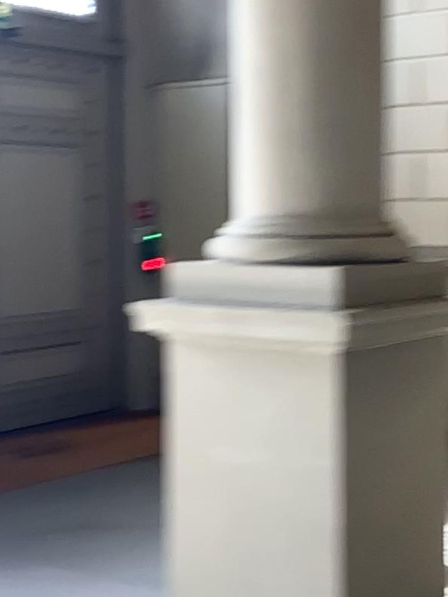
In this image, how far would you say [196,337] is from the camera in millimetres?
4034

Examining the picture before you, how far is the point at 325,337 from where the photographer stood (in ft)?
12.2

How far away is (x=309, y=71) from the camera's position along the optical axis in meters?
3.87

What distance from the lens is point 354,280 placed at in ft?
12.4

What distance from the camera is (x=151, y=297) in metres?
4.13

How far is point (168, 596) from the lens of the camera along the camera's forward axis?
167 inches

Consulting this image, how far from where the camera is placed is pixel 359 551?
387 centimetres

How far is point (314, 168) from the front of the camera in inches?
154

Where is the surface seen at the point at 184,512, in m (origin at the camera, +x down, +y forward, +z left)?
(0.72, 4.15, 0.13)

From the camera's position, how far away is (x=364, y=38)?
12.7 feet
